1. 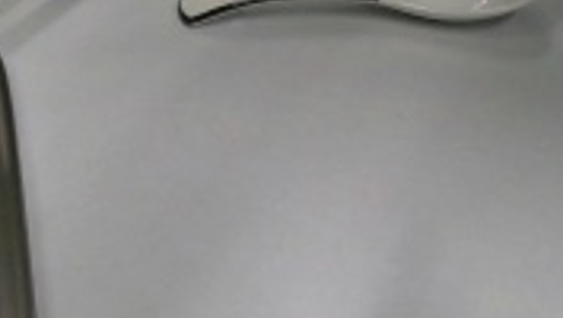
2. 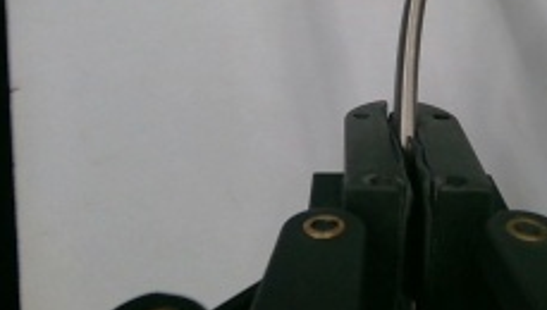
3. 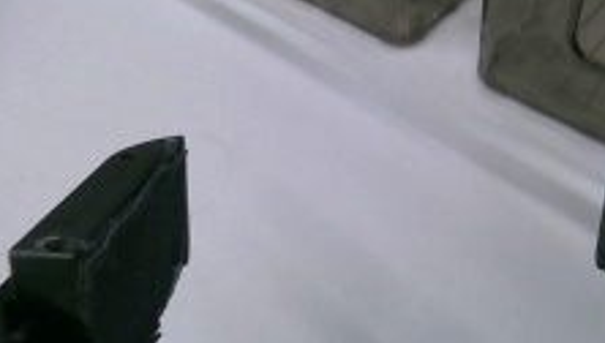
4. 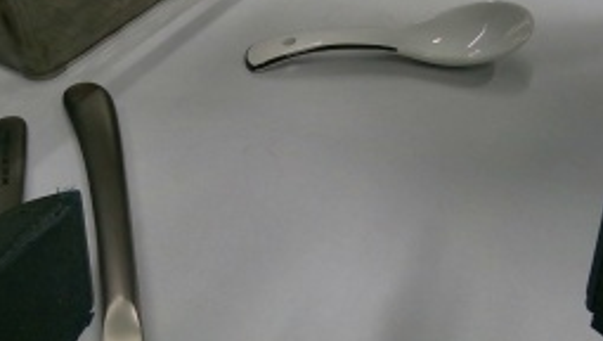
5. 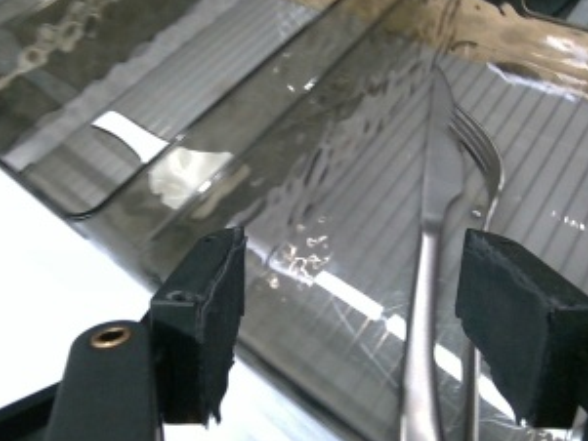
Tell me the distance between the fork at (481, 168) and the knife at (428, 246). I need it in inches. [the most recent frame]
It comes to 2.3 inches.
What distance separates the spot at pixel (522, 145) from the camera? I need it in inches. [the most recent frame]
Close to 9.2 inches.
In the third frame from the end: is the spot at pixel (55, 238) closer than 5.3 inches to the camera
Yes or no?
Yes.
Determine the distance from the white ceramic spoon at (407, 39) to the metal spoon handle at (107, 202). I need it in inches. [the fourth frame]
Straight line: 6.3 inches.
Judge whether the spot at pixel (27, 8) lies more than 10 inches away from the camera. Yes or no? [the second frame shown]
No.
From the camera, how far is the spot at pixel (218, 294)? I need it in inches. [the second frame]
Roughly 5.8 inches.
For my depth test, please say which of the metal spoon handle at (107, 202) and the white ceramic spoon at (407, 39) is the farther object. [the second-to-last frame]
My answer is the white ceramic spoon.
